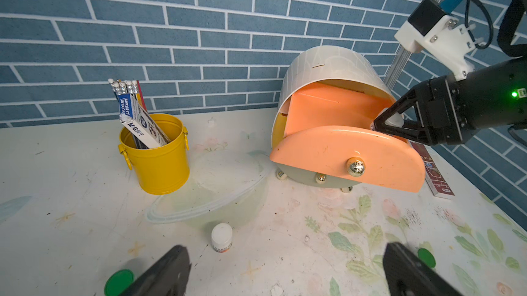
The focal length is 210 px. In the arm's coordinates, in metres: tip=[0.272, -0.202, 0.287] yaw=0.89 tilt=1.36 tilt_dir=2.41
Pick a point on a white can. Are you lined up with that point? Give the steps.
White can: pixel (222, 237)
Spot straight below the gripper: below the image
Offset right in the image ~ -0.054 m
Offset up in the image ~ 0.116 m
Image right, in the arm's axes = (cos(yaw), sin(yaw)) = (cos(0.89), sin(0.89)) = (0.629, 0.777)
Image up, in the arm's axes = (-sin(yaw), cos(yaw)) = (-0.777, 0.629)
Move = offset right * image right + offset up * image up = -0.054 * (0.629, 0.777) + 0.116 * (-0.777, 0.629) = (-0.124, 0.031) m
Goal = tip + move = (0.272, -0.202) + (-0.124, 0.031) = (0.148, -0.171) m
Length of the move = sqrt((-0.124)**2 + 0.031**2) = 0.128 m
Lined up (within 0.02 m)? 0.128 >= 0.02, so no
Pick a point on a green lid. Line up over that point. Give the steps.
Green lid: pixel (119, 283)
Spot straight below the gripper: below the image
Offset right in the image ~ -0.169 m
Offset up in the image ~ 0.048 m
Image right, in the arm's axes = (cos(yaw), sin(yaw)) = (cos(0.89), sin(0.89)) = (0.629, 0.777)
Image up, in the arm's axes = (-sin(yaw), cos(yaw)) = (-0.777, 0.629)
Move = offset right * image right + offset up * image up = -0.169 * (0.629, 0.777) + 0.048 * (-0.777, 0.629) = (-0.144, -0.101) m
Goal = tip + move = (0.272, -0.202) + (-0.144, -0.101) = (0.128, -0.303) m
Length of the move = sqrt((-0.144)**2 + (-0.101)**2) = 0.176 m
Lined up to begin with (within 0.02 m)? 0.176 >= 0.02, so no
